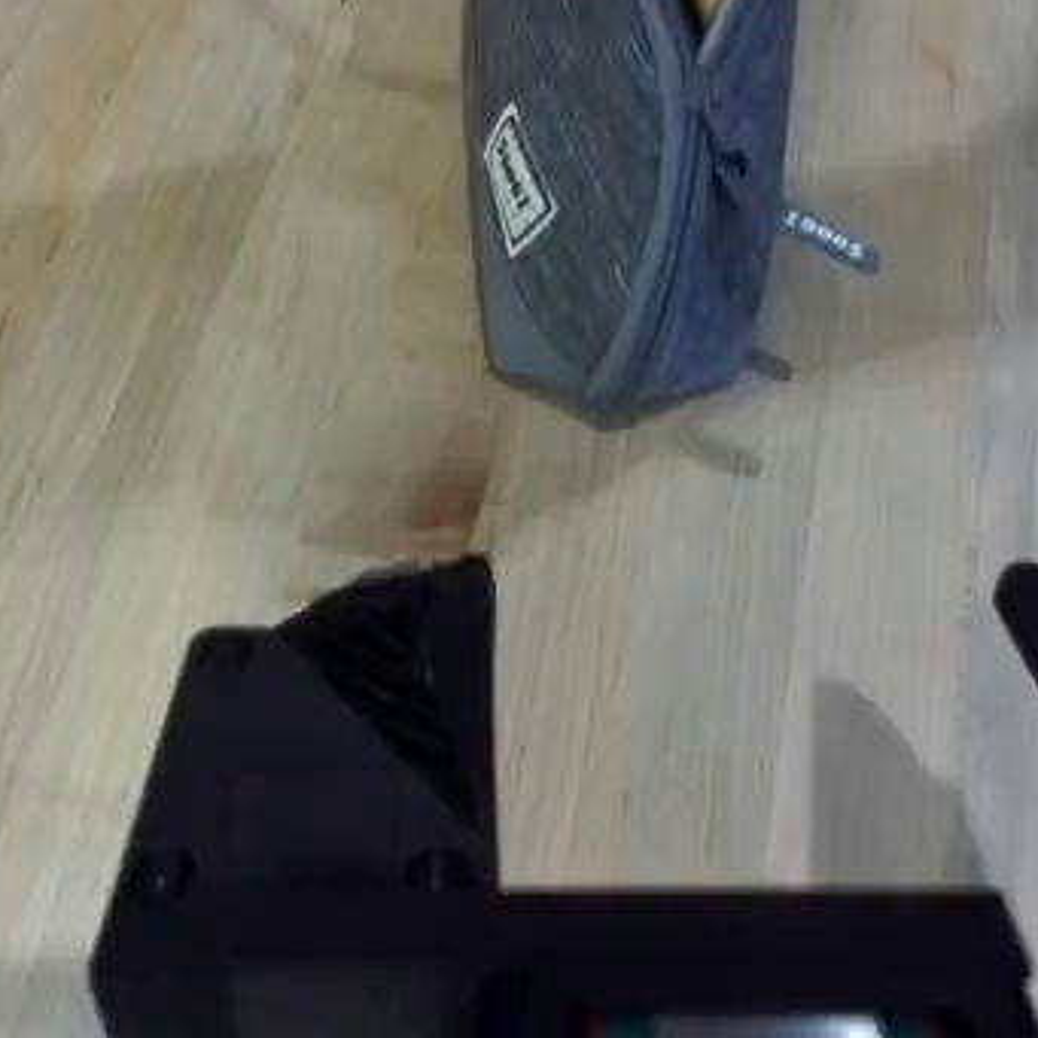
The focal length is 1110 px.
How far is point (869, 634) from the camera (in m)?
0.303
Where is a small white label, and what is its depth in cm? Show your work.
Position in the image: (525, 205)
Edges: (502, 116), (534, 240)
Apparent span = √((534 − 502)² + (240 − 116)²) = 128 px
Real span ≈ 3.7 cm
Distance from the camera = focal length × real span / apparent span = 1110 × 3.7 / 128 = 32.1 cm
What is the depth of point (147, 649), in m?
0.283
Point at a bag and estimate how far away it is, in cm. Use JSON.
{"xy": [625, 105], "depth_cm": 26.2}
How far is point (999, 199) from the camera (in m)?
0.369
